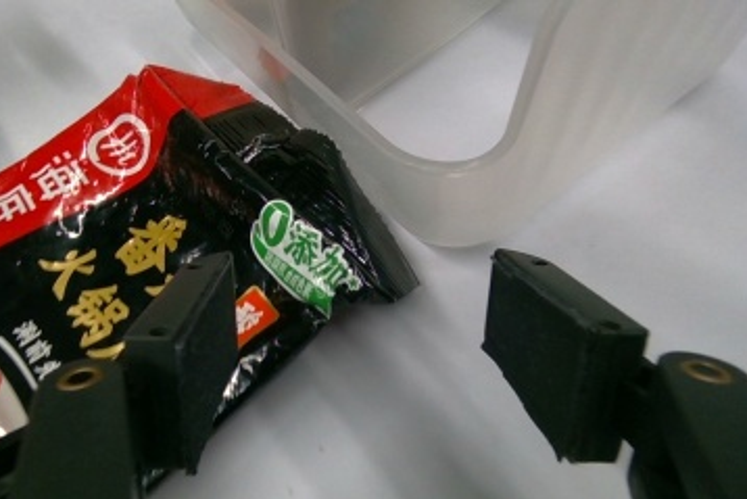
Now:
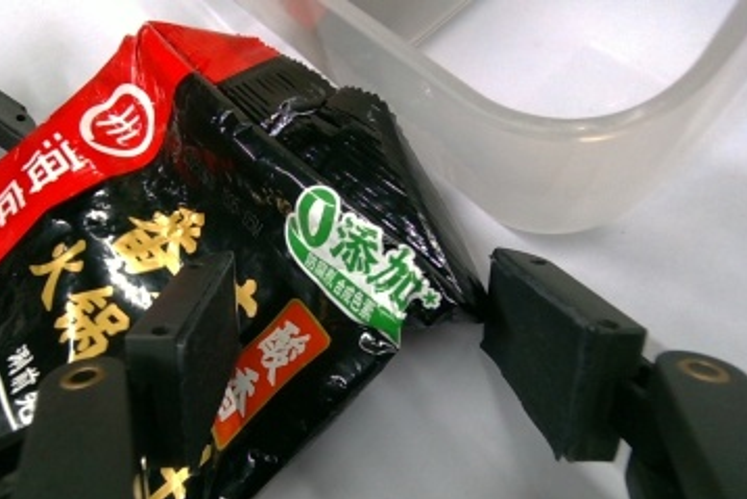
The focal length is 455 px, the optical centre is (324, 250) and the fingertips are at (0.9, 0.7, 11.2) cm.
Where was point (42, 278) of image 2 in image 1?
[54, 274]
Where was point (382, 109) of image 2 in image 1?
[331, 147]
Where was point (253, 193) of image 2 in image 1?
[228, 205]
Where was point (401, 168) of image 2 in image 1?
[343, 191]
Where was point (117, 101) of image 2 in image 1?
[118, 127]
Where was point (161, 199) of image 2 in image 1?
[152, 209]
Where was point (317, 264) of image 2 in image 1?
[273, 259]
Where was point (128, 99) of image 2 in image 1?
[128, 126]
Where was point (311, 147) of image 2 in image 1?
[275, 172]
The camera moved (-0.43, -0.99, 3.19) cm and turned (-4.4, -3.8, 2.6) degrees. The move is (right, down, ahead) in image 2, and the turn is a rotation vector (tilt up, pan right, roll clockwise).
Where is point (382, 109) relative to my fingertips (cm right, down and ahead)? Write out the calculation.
In image 1: (331, 147)
Lens distortion: small
Without the rotation = (331, 147) rotated by (4.4, 3.8, -2.6) degrees = (356, 108)
Shift in x = 356 - 382 = -26 px
Pixels from centre = 356 - 324 = 32 px
Depth = (focal length * move right - pixels from centre * move ahead) / shift = (455 * (-0.43) - 32 * 3.19) / (-26) = (-195.65 - 102.08) / (-26) = -297.73 / (-26) = 11.5 cm
Right of the camera = (x - centre x) * depth / focal length = (382 - 324) * 11.5 / 455 = 1.5 cm
Down from the camera = (y - centre y) * depth / focal length = (109 - 250) * 11.5 / 455 = -3.6 cm
From the fingertips = (right, down, depth) - fingertips = (1.5, -3.6, 11.5) - (0.9, 0.7, 11.2) = (0.6, -4.3, 0.3) cm
If I closed now, would that point be between the fingertips? no
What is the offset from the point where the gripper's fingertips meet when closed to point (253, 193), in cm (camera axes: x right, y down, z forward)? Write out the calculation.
In image 1: (228, 205)
Lens distortion: small
Without the rotation = (228, 205) rotated by (4.4, 3.8, -2.6) degrees = (256, 174)
Shift in y = 174 - 193 = -19 px
Pixels from centre = 174 - 250 = -76 px
Depth = (focal length * move down - pixels from centre * move ahead) / shift = (455 * (-0.99) - (-76) * 3.19) / (-19) = (-450.45 - (-242.44)) / (-19) = -208.01 / (-19) = 10.9 cm
Right of the camera = (x - centre x) * depth / focal length = (253 - 324) * 10.9 / 455 = -1.7 cm
Down from the camera = (y - centre y) * depth / focal length = (193 - 250) * 10.9 / 455 = -1.4 cm
From the fingertips = (right, down, depth) - fingertips = (-1.7, -1.4, 10.9) - (0.9, 0.7, 11.2) = (-2.6, -2.1, -0.3) cm
If I closed now, would that point be between the fingertips? no
